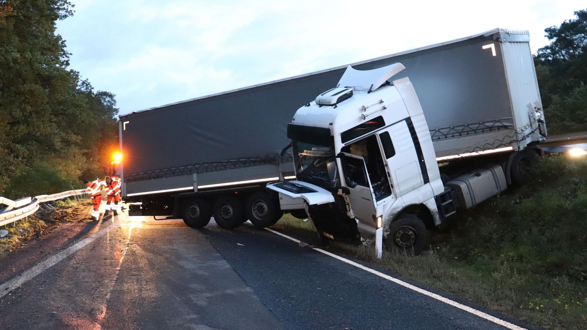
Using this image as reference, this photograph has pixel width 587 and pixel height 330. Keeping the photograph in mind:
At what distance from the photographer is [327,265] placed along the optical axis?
8.21 metres

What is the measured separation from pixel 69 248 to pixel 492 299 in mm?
8131

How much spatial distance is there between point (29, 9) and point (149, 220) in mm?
9746

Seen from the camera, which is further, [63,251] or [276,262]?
[63,251]

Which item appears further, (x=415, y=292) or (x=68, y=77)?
(x=68, y=77)

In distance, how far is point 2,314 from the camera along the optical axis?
577 cm

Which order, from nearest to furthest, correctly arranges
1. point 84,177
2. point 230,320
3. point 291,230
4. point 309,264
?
1. point 230,320
2. point 309,264
3. point 291,230
4. point 84,177

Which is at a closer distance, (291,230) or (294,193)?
(294,193)

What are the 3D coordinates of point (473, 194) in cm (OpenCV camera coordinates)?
(350, 58, 1029)

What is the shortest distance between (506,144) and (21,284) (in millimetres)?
8629

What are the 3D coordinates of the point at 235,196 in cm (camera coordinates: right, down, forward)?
(-144, 79, 1303)

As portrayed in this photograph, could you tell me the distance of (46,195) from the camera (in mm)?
19547

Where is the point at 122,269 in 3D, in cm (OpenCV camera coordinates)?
(-268, 163, 827)

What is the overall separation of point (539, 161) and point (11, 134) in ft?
62.1

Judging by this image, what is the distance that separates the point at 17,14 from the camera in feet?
59.2

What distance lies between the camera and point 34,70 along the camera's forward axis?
59.1ft

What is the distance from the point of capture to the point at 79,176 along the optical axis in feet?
138

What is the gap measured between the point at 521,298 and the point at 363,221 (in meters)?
3.14

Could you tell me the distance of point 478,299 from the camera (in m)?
5.95

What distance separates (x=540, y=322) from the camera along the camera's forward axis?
5105 mm

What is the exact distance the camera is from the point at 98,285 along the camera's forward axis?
7.11 metres

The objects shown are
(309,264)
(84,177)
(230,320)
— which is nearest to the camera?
(230,320)

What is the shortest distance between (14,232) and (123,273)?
6182mm
